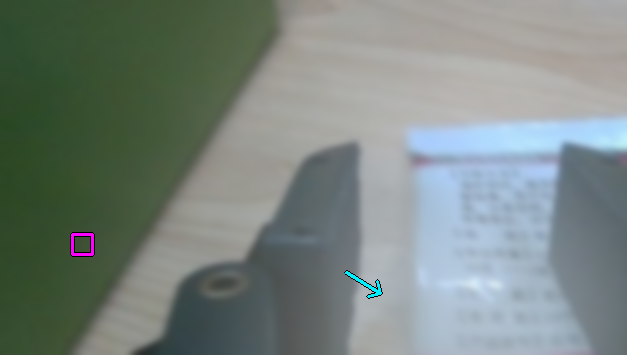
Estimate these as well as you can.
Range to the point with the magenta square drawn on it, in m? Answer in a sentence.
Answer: That's 0.124 m.
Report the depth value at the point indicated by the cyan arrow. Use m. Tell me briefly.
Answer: About 0.121 m.
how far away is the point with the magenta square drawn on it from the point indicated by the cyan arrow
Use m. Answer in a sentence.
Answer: It comes to 0.062 m.
